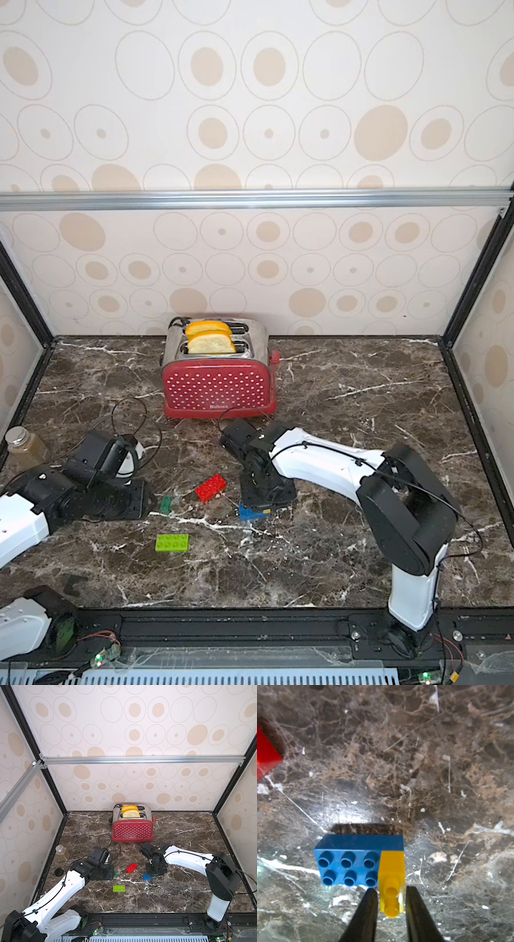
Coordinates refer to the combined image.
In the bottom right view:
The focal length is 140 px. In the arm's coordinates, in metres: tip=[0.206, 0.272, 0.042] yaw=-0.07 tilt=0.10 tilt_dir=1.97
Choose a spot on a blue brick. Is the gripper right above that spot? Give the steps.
Blue brick: at (349, 862)
Going straight down, the gripper lands at: (392, 894)
Error right in the image ≈ -0.032 m
Error up in the image ≈ 0.013 m
Image right, in the arm's axes = (cos(yaw), sin(yaw)) = (cos(-0.07), sin(-0.07)) = (0.998, -0.070)
Image up, in the arm's axes = (-sin(yaw), cos(yaw)) = (0.070, 0.998)
Move = error right × image right + error up × image up = -0.032 × (0.998, -0.070) + 0.013 × (0.070, 0.998) = (-0.031, 0.015) m
Target = tip + move = (0.206, 0.272) + (-0.031, 0.015) = (0.175, 0.287) m
Length of the move = √((-0.031)² + 0.015²) = 0.034 m
Lined up (within 0.02 m)? 0.034 ≥ 0.02, so no
